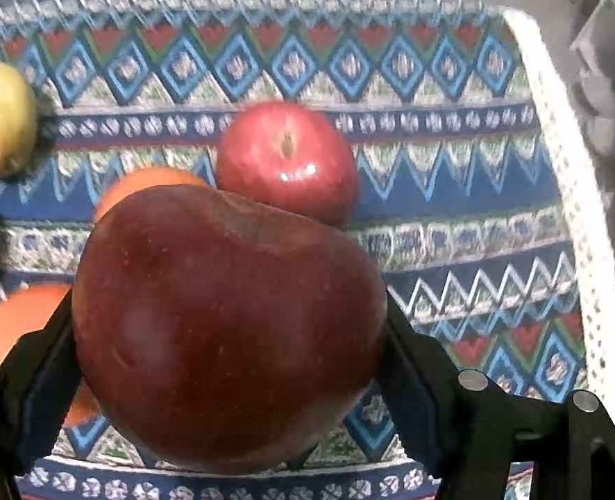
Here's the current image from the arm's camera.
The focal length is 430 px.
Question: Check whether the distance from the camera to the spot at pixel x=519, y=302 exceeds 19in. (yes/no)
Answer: No.

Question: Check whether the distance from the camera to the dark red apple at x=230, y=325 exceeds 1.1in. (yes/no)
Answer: Yes.

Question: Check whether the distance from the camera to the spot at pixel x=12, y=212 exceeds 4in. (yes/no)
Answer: Yes.

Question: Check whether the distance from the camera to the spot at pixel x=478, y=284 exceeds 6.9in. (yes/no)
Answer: Yes.

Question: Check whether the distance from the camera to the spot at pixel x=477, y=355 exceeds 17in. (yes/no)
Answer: No.

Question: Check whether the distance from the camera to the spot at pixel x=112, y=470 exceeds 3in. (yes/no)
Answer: Yes.

